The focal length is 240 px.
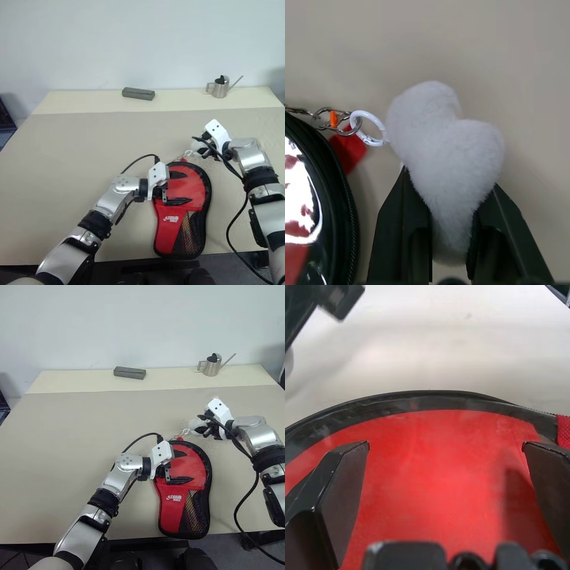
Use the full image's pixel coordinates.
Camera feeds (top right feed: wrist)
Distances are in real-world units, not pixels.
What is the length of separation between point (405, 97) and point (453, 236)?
0.05m

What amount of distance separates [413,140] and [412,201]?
0.064 ft

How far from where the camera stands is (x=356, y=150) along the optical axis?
15.4cm

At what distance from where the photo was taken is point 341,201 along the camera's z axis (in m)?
0.14

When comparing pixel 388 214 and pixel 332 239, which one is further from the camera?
pixel 332 239

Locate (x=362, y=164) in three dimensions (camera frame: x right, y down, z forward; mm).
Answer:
(-43, 15, 153)

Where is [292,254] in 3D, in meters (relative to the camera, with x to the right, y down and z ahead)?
(-0.079, 0.066, 0.131)

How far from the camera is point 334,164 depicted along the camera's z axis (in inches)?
5.57

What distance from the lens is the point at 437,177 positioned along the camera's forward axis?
2.48 inches

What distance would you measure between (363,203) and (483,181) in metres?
0.10

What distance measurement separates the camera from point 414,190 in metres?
0.07

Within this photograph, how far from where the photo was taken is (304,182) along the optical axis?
13.5 cm

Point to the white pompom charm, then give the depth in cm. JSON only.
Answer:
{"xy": [451, 161], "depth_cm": 6.3}

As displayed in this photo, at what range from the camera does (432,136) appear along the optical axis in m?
0.07

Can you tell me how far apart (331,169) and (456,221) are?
0.331 feet

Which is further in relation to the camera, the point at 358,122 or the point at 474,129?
the point at 358,122

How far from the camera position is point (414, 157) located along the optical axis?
0.233 ft
